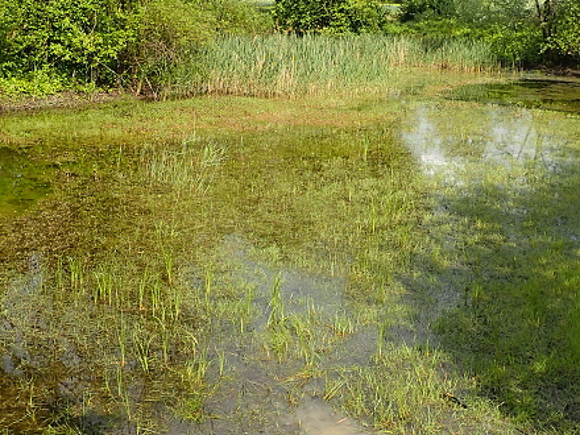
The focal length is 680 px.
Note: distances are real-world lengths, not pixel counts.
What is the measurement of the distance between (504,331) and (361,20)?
954 inches

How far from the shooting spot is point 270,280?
6.41 m

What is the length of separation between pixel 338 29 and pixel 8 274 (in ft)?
74.8

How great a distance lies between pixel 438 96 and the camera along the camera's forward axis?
18436 mm

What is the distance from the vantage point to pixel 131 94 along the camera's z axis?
1673cm

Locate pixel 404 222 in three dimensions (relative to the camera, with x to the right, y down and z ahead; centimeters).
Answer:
(137, 5, 803)

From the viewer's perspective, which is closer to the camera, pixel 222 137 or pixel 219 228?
pixel 219 228

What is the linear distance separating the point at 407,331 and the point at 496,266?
5.55 feet

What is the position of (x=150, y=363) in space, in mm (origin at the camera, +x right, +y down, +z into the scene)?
(-979, 1031, 4926)

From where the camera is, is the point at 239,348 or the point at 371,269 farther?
the point at 371,269

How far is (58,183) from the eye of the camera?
9339 mm

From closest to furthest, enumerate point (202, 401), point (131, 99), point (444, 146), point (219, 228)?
point (202, 401) → point (219, 228) → point (444, 146) → point (131, 99)

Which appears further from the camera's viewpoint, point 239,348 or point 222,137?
point 222,137

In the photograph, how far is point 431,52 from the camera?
24.9 metres

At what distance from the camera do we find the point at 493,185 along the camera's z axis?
9630mm

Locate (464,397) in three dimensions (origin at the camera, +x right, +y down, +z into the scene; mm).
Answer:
(1146, 1174, 4416)

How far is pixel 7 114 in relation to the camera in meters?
14.5

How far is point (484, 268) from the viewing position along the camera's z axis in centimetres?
659

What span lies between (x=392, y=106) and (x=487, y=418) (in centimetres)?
1314

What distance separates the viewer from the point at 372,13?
91.6 feet

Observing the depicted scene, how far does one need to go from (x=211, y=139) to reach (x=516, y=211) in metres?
5.99

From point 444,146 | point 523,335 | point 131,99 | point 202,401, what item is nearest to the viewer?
point 202,401

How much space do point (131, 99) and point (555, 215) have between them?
11.0 metres
